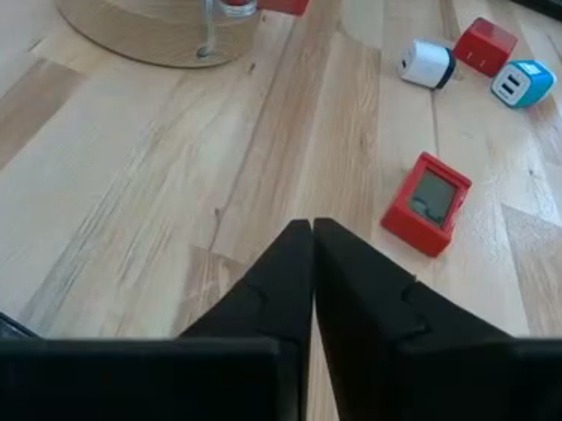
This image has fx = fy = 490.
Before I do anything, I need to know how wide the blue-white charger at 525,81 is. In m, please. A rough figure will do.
0.04 meters.
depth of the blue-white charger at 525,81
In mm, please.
409 millimeters.
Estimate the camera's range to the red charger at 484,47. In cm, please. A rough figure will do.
45 centimeters.
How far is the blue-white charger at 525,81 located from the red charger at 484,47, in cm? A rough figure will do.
6 centimeters.
